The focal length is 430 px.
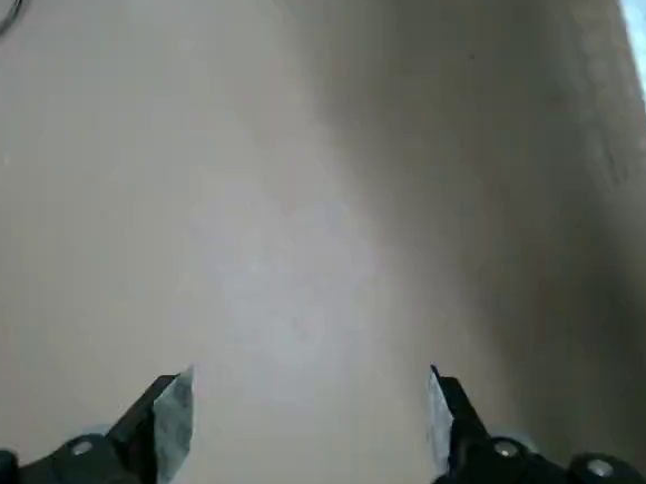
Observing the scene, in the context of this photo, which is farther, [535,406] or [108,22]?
[535,406]

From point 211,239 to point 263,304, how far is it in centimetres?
10.1

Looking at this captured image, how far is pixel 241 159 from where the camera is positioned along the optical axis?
49.6 cm

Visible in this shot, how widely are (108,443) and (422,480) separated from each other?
59.0 centimetres

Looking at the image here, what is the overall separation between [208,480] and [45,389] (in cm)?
24.4

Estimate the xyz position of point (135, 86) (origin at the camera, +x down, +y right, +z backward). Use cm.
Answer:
(-17.2, -20.7, -47.9)

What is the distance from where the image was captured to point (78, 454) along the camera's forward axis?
96mm

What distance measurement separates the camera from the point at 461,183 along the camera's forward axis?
0.503m

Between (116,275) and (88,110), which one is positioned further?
(116,275)

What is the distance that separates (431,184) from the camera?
503mm

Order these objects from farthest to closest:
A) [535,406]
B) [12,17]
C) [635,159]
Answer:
[535,406]
[635,159]
[12,17]

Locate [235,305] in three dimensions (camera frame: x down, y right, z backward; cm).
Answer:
(7.8, -10.7, -53.3)

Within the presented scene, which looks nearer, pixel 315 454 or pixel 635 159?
pixel 635 159

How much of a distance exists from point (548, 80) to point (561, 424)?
44.5 cm

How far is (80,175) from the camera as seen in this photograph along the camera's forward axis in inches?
19.68

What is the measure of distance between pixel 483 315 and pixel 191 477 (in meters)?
0.448

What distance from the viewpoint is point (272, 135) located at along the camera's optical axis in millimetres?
491

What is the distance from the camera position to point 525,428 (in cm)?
57.2

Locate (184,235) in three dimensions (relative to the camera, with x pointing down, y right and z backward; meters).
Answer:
(-0.008, -0.164, -0.515)

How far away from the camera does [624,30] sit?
467mm

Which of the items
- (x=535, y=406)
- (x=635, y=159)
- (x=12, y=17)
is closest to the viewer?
(x=12, y=17)

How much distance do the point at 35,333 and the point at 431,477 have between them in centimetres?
55.0

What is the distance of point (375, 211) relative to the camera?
0.510 meters
